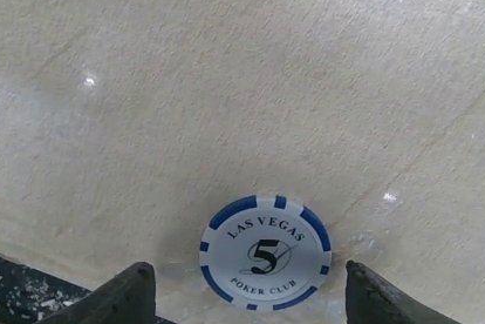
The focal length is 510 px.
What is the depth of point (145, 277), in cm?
13.0
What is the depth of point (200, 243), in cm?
15.5
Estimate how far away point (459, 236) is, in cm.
15.5
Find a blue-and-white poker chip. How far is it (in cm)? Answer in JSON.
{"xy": [266, 238], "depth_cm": 15.4}
